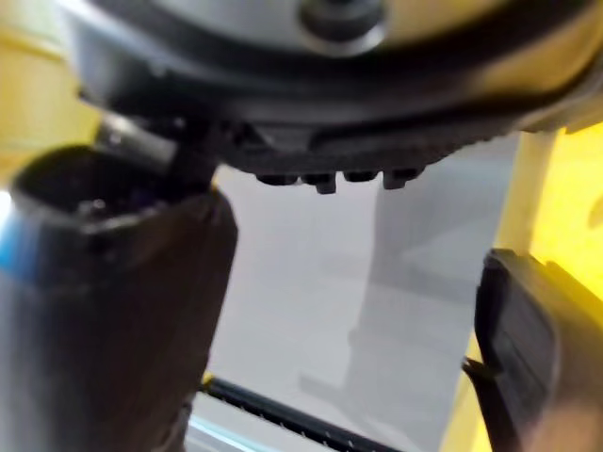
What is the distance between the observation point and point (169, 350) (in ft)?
0.169

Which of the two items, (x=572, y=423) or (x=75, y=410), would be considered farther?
(x=572, y=423)

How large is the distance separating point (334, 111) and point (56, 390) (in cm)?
6.1

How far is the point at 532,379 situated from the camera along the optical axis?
0.625 ft

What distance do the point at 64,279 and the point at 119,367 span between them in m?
0.019

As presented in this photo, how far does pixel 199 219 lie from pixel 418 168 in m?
0.073

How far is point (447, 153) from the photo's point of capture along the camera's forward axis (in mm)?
76

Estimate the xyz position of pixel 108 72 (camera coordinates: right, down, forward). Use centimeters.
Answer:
(-3.6, -2.8, 5.0)

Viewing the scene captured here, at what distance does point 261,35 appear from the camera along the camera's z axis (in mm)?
46

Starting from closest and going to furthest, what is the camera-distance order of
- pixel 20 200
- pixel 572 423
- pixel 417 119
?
pixel 20 200, pixel 417 119, pixel 572 423

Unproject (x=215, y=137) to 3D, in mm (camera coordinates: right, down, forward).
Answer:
(-18, -18, 55)

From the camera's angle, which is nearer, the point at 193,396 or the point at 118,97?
the point at 118,97

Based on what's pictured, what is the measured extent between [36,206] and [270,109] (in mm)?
37

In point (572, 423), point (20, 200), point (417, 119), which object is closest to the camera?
point (20, 200)

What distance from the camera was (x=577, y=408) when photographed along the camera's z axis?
152 millimetres

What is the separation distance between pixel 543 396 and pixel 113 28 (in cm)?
25.5

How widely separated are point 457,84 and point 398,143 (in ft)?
0.060

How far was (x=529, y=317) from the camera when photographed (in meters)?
0.210

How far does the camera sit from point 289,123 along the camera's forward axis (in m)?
0.055

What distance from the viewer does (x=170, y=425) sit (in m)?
0.063

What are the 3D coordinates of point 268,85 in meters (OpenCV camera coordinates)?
(-0.007, -0.024, 0.047)

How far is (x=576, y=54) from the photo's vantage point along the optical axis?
0.041 meters

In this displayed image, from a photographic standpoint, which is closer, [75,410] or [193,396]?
[75,410]
